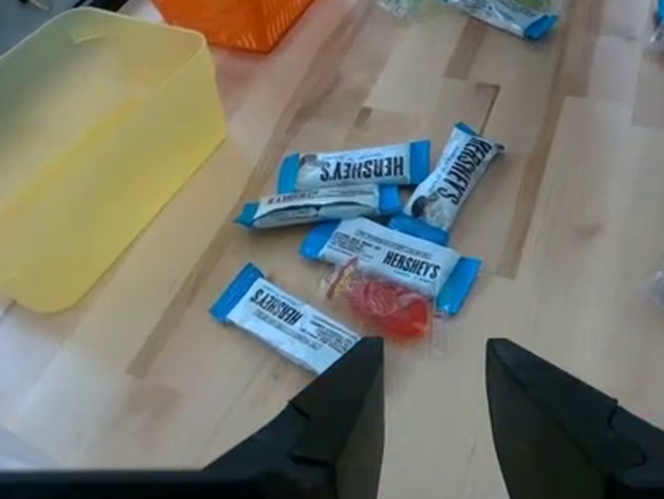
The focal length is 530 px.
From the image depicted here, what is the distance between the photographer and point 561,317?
0.251 m

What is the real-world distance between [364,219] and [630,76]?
8.38 inches

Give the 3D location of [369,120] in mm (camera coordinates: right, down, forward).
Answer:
(26, -87, 361)

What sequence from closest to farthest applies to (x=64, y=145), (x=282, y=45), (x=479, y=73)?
1. (x=479, y=73)
2. (x=64, y=145)
3. (x=282, y=45)

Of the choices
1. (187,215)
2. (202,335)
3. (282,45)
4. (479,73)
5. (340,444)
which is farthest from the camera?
(282,45)

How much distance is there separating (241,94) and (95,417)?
0.796 feet

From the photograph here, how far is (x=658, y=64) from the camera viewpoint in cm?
34.3

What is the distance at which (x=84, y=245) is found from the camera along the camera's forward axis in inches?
11.85

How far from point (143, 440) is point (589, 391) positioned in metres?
0.231

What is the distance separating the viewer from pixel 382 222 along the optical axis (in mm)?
302

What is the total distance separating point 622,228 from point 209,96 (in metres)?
0.257

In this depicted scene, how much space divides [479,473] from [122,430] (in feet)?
0.550

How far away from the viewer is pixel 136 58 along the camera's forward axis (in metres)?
0.381

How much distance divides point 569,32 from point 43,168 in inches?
15.30

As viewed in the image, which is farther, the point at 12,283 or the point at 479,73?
the point at 479,73

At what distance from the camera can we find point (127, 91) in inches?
16.33

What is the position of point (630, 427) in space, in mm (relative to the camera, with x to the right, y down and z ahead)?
(38, 23, 63)

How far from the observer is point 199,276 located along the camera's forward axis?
12.15 inches

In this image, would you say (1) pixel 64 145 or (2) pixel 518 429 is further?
(1) pixel 64 145

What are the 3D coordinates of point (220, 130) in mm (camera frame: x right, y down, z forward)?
(-73, -79, 367)

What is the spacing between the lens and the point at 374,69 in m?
0.393

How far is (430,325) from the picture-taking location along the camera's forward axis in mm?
261

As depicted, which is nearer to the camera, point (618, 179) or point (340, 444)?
point (340, 444)
